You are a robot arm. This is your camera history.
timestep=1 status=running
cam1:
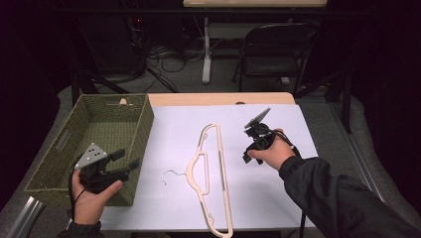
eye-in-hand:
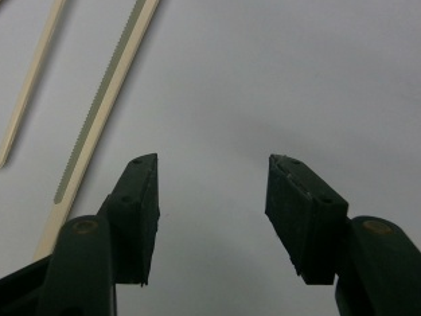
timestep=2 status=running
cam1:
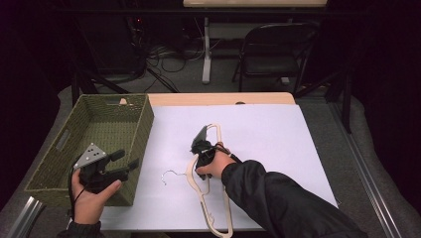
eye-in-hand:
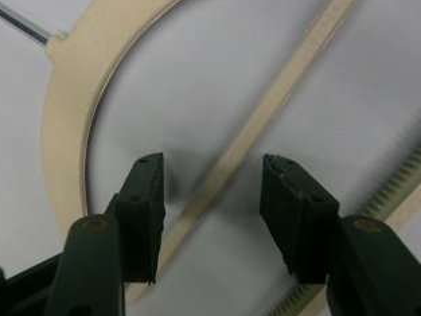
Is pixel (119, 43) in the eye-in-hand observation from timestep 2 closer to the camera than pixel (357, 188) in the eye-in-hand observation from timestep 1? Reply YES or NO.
YES
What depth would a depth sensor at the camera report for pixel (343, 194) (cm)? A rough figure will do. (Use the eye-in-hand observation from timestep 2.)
11 centimetres
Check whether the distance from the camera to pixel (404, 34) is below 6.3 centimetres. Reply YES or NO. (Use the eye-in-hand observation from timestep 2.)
NO
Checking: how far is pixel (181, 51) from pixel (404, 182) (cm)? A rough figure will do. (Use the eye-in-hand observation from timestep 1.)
15 centimetres
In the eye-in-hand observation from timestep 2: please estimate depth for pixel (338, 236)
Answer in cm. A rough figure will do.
7 centimetres
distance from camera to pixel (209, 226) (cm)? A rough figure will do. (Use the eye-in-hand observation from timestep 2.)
11 centimetres
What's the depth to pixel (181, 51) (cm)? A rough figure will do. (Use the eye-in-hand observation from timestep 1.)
18 centimetres
